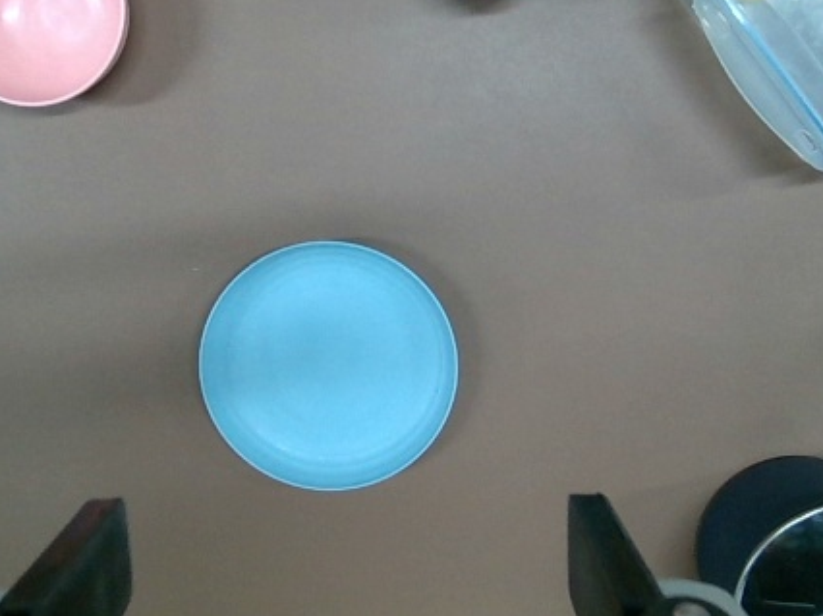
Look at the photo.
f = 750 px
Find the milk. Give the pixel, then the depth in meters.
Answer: I can't spot any milk.
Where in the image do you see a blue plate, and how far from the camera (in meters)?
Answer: (329, 367), 0.59 m
